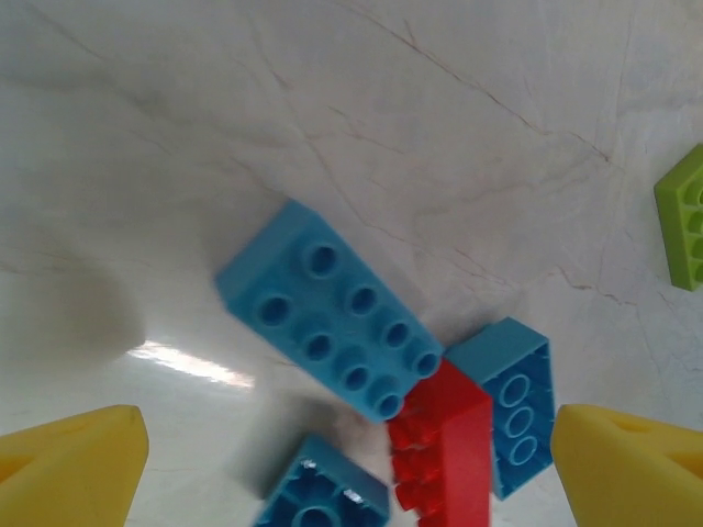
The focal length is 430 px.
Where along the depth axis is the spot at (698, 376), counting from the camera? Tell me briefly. 25.9 cm.
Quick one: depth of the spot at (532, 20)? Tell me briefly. The depth is 13.1 cm.
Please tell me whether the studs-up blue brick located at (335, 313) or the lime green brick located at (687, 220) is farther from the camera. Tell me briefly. Probably the lime green brick.
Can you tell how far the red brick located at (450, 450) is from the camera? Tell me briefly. Roughly 13.0 cm.
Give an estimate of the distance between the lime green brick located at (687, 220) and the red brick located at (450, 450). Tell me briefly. I get 14.9 cm.
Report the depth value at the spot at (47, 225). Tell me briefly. About 9.5 cm from the camera.
